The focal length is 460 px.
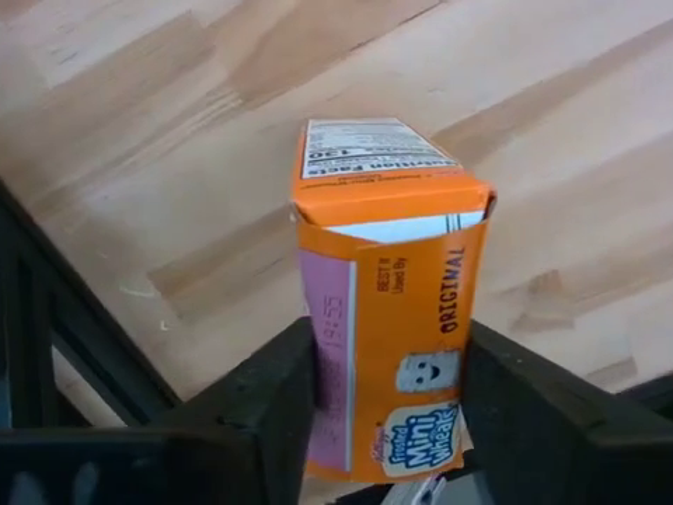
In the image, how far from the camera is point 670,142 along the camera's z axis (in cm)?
20.9

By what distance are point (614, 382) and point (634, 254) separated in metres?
0.09

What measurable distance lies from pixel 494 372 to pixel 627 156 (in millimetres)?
183

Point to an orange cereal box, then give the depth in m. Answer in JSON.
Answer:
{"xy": [386, 293], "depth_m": 0.086}

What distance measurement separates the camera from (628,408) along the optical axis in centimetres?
6.3

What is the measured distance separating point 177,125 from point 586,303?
227 millimetres

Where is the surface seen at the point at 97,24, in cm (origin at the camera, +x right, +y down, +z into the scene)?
(-9.3, -8.9, 17.8)

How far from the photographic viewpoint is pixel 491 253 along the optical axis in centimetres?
23.0

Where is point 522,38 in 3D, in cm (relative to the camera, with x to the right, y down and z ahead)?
(7.7, -8.9, 18.7)

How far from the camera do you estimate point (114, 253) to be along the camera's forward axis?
0.22 m

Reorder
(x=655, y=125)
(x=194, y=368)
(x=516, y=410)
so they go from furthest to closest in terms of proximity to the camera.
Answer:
(x=194, y=368) → (x=655, y=125) → (x=516, y=410)

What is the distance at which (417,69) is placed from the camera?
0.19 m

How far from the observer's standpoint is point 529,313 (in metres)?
0.25

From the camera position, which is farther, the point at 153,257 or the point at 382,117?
the point at 153,257

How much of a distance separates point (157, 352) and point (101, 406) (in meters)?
0.04

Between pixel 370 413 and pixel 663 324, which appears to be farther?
pixel 663 324

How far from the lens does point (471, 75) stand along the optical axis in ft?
0.63

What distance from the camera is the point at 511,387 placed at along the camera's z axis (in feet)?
0.24
